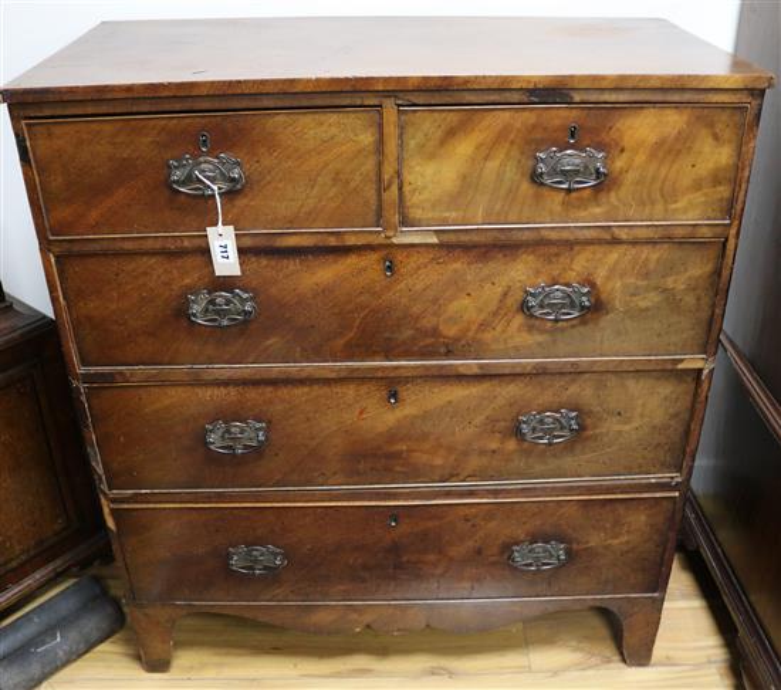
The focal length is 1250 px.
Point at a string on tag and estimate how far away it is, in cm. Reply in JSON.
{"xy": [216, 199], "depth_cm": 166.6}
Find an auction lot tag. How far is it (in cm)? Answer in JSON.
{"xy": [223, 250], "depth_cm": 170.0}
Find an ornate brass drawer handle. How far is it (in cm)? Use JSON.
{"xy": [209, 171], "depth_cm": 165.0}
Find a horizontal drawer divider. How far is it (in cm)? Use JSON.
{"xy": [379, 371], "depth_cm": 180.8}
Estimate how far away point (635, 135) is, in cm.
164.9
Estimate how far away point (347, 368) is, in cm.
180.5
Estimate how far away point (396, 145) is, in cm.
164.6
